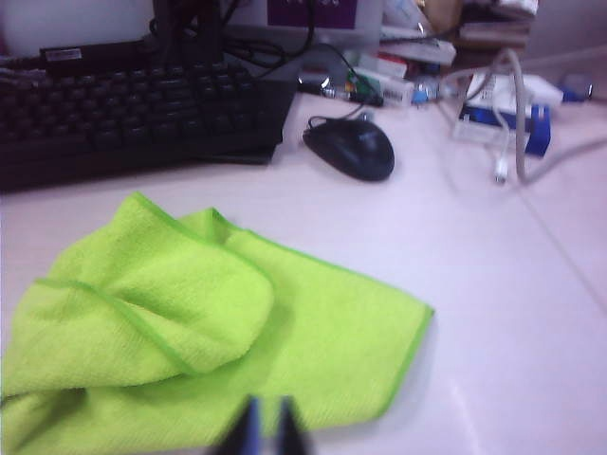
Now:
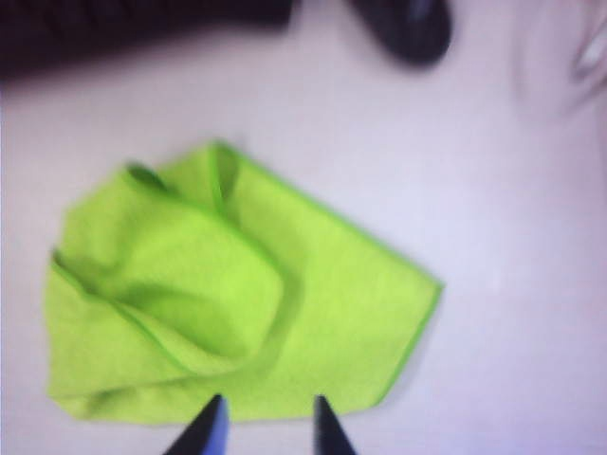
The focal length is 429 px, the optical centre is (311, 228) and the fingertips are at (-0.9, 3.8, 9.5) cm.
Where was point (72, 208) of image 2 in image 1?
[69, 247]
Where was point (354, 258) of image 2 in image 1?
[342, 287]
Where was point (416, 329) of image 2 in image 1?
[415, 335]
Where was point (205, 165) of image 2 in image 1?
[201, 218]
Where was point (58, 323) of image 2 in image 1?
[27, 318]
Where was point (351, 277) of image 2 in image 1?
[341, 302]
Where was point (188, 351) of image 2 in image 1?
[177, 335]
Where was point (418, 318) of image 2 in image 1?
[414, 327]
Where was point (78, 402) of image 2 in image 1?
[21, 407]
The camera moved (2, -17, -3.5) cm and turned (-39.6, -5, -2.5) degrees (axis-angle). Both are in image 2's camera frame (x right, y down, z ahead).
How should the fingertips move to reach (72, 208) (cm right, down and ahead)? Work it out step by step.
Match in image 1: (69, 247)
Lens distortion: small
Corrected for the turn = (69, 247) rotated by (39.6, 5, 2.5) degrees = (70, -102)
Parallax in y = -102 − 208 = -310 px
Pixels from centre = -102 − 228 = -330 px
Depth = (focal length × move down − pixels from centre × move ahead) ÷ parallax = (429 × (-17) − (-330) × (-3.5)) ÷ (-310) = (-7293 − 1155) ÷ (-310) = -8448 ÷ (-310) = 27.3 cm
Right of the camera = (x − centre x) × depth ÷ focal length = (72 − 311) × 27.3 ÷ 429 = -15.2 cm
Down from the camera = (y − centre y) × depth ÷ focal length = (208 − 228) × 27.3 ÷ 429 = -1.3 cm
From the fingertips = (right, down, depth) − fingertips = (-15.2, -1.3, 27.3) − (-0.9, 3.8, 9.5) = (-14.3, -5.1, 17.8) cm
Would the fingertips close on that exact spot? no
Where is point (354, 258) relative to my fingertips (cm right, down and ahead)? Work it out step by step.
Match in image 1: (342, 287)
Lens distortion: small
Corrected for the turn = (342, 287) rotated by (39.6, 5, 2.5) degrees = (394, -36)
Parallax in y = -36 − 258 = -294 px
Pixels from centre = -36 − 228 = -264 px
Depth = (focal length × move down − pixels from centre × move ahead) ÷ parallax = (429 × (-17) − (-264) × (-3.5)) ÷ (-294) = (-7293 − 924) ÷ (-294) = -8217 ÷ (-294) = 27.9 cm
Right of the camera = (x − centre x) × depth ÷ focal length = (354 − 311) × 27.9 ÷ 429 = 2.8 cm
Down from the camera = (y − centre y) × depth ÷ focal length = (258 − 228) × 27.9 ÷ 429 = 2.0 cm
From the fingertips = (right, down, depth) − fingertips = (2.8, 2.0, 27.9) − (-0.9, 3.8, 9.5) = (3.7, -1.8, 18.4) cm
Would the fingertips close on that exact spot? no
